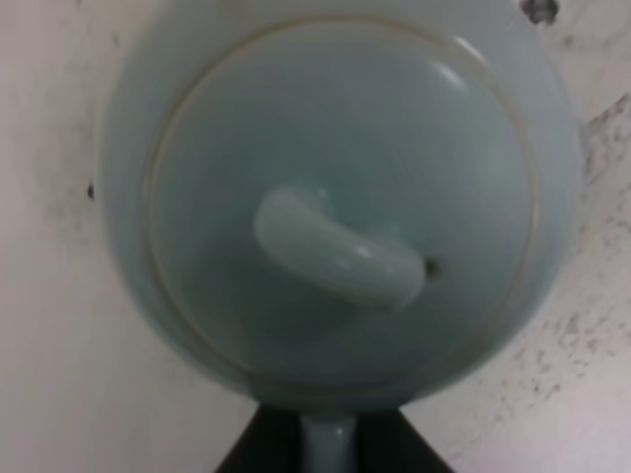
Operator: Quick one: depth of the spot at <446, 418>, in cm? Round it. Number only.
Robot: 19
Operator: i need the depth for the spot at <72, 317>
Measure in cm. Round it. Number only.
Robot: 21
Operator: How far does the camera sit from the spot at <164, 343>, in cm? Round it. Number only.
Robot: 20
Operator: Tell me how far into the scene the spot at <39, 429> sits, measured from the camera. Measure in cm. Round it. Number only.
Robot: 22
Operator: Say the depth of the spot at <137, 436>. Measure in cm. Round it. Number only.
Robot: 21
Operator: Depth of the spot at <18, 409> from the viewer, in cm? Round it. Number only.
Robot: 22
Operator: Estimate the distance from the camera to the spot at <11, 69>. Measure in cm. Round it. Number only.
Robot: 21
